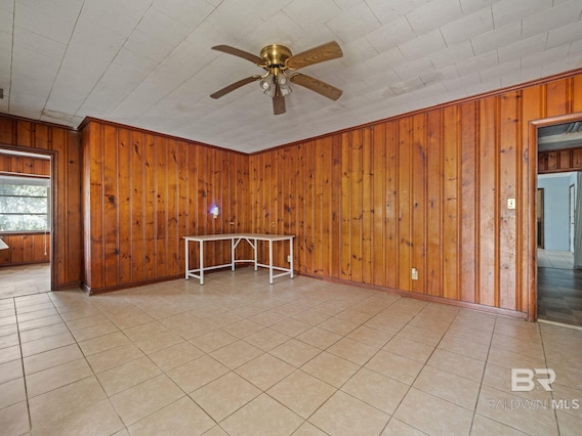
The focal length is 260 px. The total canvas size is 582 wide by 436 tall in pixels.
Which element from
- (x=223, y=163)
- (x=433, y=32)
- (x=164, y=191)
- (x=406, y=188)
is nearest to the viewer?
(x=433, y=32)

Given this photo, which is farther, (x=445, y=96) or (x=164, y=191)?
(x=164, y=191)

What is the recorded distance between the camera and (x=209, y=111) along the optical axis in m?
3.56

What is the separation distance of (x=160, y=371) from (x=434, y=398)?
1880 millimetres

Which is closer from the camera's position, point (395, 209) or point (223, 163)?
point (395, 209)

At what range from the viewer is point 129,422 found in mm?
1429

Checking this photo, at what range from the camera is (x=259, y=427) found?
1413mm

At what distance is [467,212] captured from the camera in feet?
10.7

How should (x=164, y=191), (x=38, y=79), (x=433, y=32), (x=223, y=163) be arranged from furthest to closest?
(x=223, y=163) → (x=164, y=191) → (x=38, y=79) → (x=433, y=32)

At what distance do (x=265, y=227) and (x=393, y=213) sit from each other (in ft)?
9.18

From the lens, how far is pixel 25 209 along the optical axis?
6.41 metres

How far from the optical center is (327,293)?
3.91m

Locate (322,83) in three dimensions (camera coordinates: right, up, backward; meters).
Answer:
(0.27, 1.18, -2.30)

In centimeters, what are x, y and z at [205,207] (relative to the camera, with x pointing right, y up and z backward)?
(-173, 22, -525)

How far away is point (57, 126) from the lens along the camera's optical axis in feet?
13.3

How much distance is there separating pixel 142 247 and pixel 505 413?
185 inches

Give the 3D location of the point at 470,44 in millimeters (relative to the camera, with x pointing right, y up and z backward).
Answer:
(1494, 1447, -2219)

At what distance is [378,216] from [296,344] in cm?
239

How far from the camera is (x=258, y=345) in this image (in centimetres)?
232

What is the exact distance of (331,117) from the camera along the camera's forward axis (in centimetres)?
382

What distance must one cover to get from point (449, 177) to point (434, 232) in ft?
2.40

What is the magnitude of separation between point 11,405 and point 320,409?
1862 millimetres
